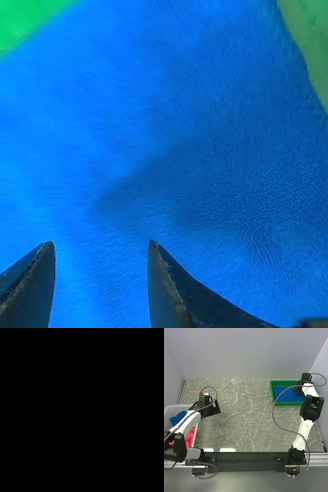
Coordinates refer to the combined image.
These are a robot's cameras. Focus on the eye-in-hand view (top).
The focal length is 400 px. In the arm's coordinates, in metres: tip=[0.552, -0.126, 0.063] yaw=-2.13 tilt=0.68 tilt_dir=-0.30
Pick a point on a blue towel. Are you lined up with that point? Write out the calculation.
Blue towel: at (186, 115)
Going straight down, the gripper lands at: (117, 229)
Offset right in the image ~ 0.029 m
Offset up in the image ~ 0.050 m
Image right, in the arm's axes = (cos(yaw), sin(yaw)) = (cos(-2.13), sin(-2.13)) = (-0.531, -0.848)
Image up, in the arm's axes = (-sin(yaw), cos(yaw)) = (0.848, -0.531)
Move = offset right * image right + offset up * image up = 0.029 * (-0.531, -0.848) + 0.050 * (0.848, -0.531) = (0.027, -0.051) m
New position = tip + move = (0.552, -0.126) + (0.027, -0.051) = (0.579, -0.177) m
Length of the move = sqrt(0.027**2 + (-0.051)**2) = 0.058 m
Lined up (within 0.02 m)? 0.058 >= 0.02, so no
